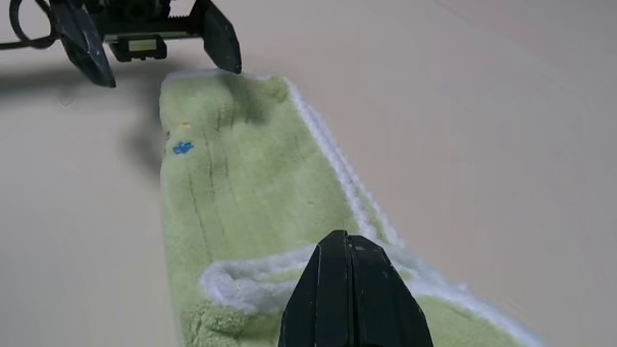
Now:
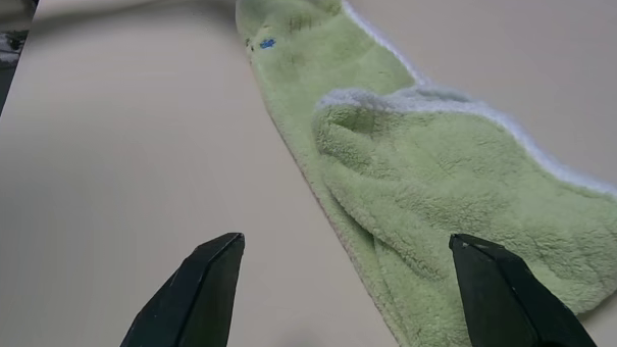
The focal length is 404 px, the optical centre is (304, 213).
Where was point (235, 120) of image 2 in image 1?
[119, 255]
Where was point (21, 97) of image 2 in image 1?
out of view
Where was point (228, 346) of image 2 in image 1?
out of view
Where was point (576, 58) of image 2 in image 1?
[549, 181]
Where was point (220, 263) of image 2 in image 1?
on the gripper
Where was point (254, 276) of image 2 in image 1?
out of view
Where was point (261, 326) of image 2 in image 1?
out of view
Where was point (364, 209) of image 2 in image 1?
out of view
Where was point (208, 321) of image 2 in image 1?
on the gripper
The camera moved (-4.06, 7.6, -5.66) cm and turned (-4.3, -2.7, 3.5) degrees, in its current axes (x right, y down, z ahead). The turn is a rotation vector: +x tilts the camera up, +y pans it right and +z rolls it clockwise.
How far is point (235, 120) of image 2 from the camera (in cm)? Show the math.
Same point in image 1: (119, 255)
Lens distortion: small
With the camera's turn undone = (119, 255) rotated by (4.3, 2.7, -3.5) degrees = (144, 234)
Disparity in y = 234 - 120 = 114 px
Pixels from centre = 234 - 213 = 21 px
Depth = (focal length × move down - pixels from centre × move ahead) / disparity = (404 × 7.6 - 21 × (-5.66)) / 114 = (3070.4 - (-118.86)) / 114 = 3189.26 / 114 = 28.0 cm
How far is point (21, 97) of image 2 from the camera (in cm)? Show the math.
Same point in image 1: out of view, so can't triangulate
Depth ≈ 30.3 cm
